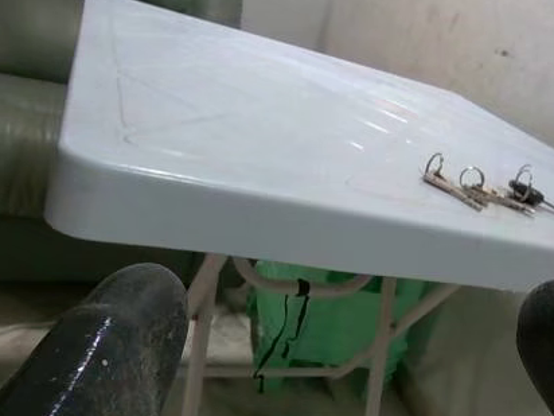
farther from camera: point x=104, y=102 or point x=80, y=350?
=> Point x=104, y=102
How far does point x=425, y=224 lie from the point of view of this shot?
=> Approximately 0.351 meters
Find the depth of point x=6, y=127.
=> Approximately 1.009 meters
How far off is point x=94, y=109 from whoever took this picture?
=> Approximately 0.365 meters
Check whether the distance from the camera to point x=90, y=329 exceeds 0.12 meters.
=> No
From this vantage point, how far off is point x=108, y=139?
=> Approximately 0.323 meters
